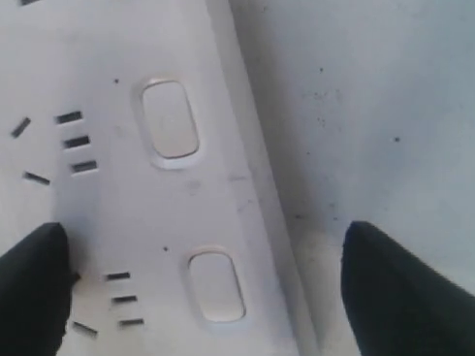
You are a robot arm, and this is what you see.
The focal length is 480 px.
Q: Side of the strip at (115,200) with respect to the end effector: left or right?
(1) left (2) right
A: (1) left
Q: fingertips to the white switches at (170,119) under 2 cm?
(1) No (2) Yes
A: (1) No
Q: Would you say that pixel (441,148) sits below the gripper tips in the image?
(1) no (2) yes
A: (1) no
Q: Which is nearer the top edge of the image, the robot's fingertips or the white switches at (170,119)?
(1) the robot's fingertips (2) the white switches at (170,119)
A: (2) the white switches at (170,119)
